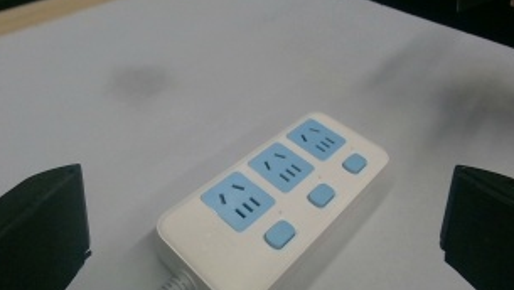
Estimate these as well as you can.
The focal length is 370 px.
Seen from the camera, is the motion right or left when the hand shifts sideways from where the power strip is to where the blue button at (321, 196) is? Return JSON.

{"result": "right"}

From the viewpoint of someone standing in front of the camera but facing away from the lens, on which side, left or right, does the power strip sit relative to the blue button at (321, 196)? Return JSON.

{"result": "left"}

